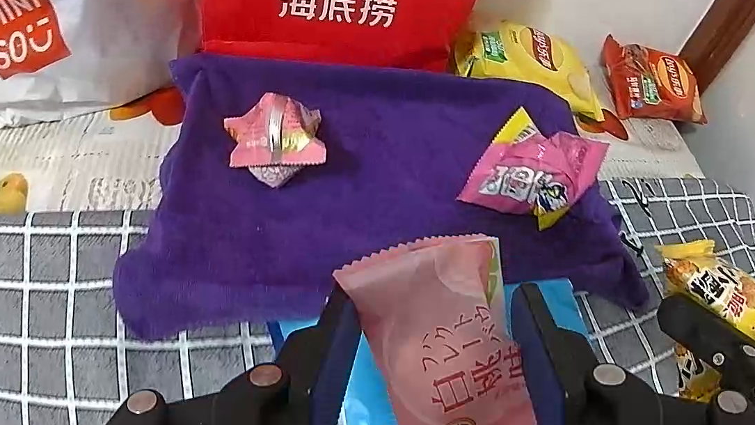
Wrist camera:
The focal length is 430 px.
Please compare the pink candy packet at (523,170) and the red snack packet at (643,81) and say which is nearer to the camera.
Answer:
the pink candy packet
